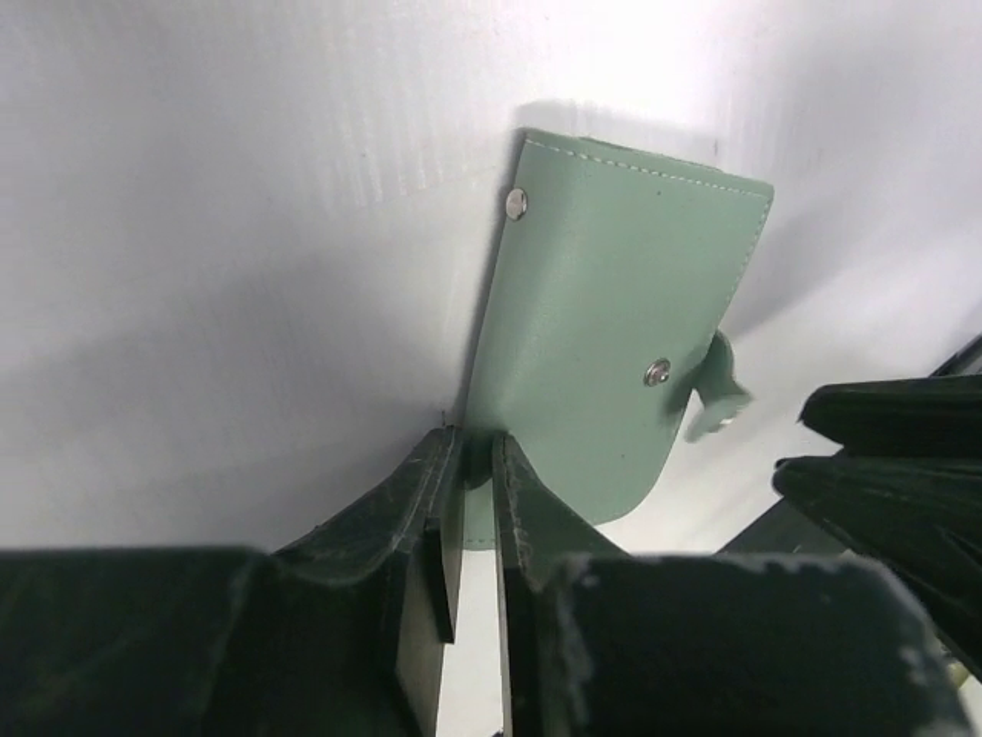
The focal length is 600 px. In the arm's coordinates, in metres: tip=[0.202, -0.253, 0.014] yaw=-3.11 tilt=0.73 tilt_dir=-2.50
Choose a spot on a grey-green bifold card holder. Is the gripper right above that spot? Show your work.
Grey-green bifold card holder: at (629, 244)
Spot straight below the gripper: (479, 439)
Error right in the picture ≈ 0.034 m
Error up in the picture ≈ 0.046 m
Picture right, in the arm's axes = (cos(yaw), sin(yaw)) = (cos(-3.11), sin(-3.11)) = (-1.000, -0.032)
Picture up, in the arm's axes = (-sin(yaw), cos(yaw)) = (0.032, -1.000)
Move = error right × picture right + error up × picture up = 0.034 × (-1.000, -0.032) + 0.046 × (0.032, -1.000) = (-0.033, -0.047) m
Target = tip + move = (0.202, -0.253) + (-0.033, -0.047) = (0.169, -0.300) m
Length of the move = √((-0.033)² + (-0.047)²) = 0.057 m
Lined up (within 0.02 m)? 0.057 ≥ 0.02, so no
